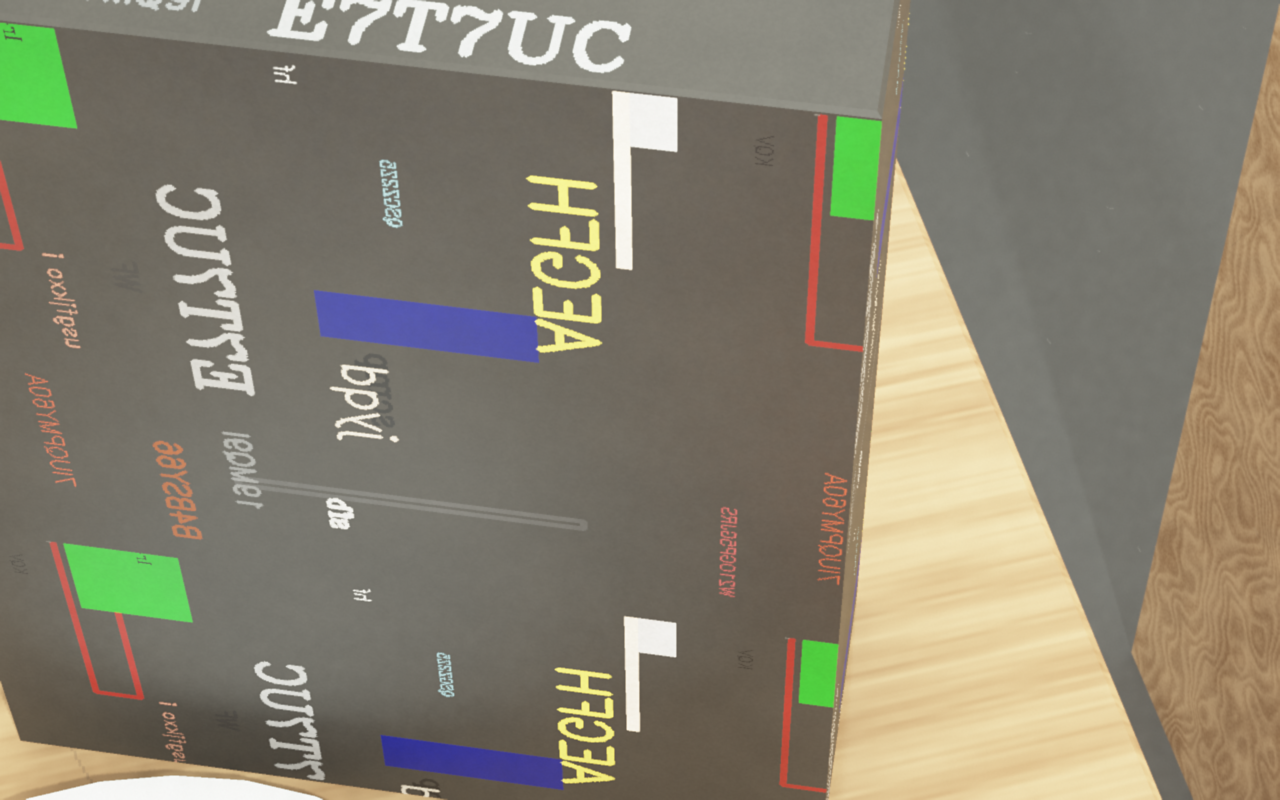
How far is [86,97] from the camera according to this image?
1.463 ft

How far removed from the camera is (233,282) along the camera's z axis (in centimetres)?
47.6

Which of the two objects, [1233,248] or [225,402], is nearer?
[225,402]

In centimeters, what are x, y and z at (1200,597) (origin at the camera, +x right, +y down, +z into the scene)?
(27.6, 9.7, 145.5)

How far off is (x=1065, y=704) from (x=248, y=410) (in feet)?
0.66

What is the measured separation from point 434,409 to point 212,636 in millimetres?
95

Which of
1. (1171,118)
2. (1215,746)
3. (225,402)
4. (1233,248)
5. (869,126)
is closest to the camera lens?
(869,126)

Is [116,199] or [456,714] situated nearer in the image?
[116,199]

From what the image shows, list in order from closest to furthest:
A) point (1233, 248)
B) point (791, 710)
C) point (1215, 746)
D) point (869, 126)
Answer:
point (869, 126) → point (791, 710) → point (1233, 248) → point (1215, 746)

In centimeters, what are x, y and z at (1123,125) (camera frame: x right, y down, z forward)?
(29.8, -16.9, 182.1)

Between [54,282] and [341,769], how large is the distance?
0.497ft

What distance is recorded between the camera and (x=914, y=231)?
2.272 ft

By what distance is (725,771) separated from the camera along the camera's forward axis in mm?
573

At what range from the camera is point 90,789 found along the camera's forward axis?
58.6cm

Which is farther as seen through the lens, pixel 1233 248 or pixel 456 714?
pixel 1233 248

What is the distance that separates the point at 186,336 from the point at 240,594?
77 mm

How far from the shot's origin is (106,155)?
1.496 feet

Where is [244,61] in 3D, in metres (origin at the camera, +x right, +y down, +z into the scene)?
(-0.058, -0.050, 0.434)

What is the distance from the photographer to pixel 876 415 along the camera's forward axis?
0.66 m

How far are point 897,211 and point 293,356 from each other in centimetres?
24.1

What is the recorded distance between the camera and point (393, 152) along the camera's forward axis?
44.5cm

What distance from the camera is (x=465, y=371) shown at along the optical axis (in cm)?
48.5

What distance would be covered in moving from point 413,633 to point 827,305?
132 millimetres
